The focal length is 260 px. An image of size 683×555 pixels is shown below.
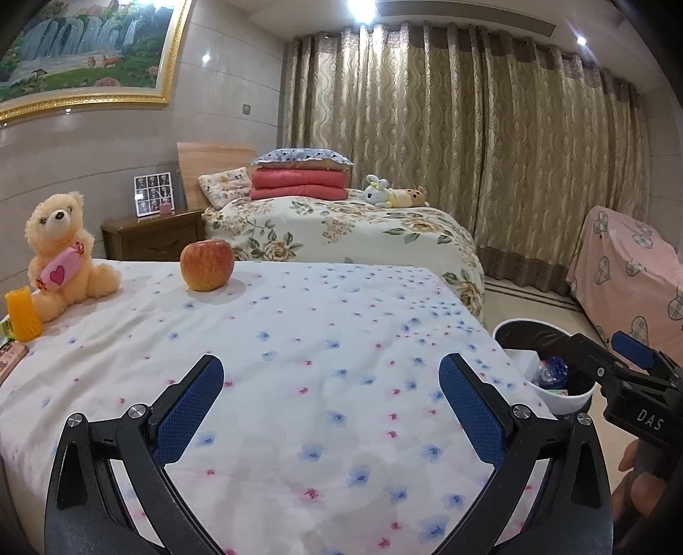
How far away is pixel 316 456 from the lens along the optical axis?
152 millimetres

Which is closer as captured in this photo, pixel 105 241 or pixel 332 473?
pixel 332 473

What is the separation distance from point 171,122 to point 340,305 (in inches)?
68.92

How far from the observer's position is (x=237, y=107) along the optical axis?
172.7 cm

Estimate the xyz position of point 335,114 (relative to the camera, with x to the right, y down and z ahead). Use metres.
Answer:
(0.058, -1.470, 1.995)

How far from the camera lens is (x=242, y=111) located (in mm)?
1789

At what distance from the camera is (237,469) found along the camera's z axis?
134 millimetres

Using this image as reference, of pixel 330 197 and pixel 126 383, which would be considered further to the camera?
pixel 330 197

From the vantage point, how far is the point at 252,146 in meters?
2.031

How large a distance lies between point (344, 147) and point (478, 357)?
7.163 feet

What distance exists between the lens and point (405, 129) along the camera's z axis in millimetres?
1798

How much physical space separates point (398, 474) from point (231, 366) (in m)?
0.178

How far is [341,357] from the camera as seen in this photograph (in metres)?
0.258

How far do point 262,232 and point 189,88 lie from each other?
127.3 cm

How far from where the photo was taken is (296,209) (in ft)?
4.000

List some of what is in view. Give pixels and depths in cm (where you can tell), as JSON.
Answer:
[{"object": "red-yellow apple", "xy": [208, 264], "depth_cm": 36.2}, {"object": "cream plush bear", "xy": [59, 252]}]

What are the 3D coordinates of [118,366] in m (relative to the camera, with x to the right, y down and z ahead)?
(-0.223, 0.090, 0.201)

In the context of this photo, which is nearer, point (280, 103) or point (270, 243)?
point (270, 243)
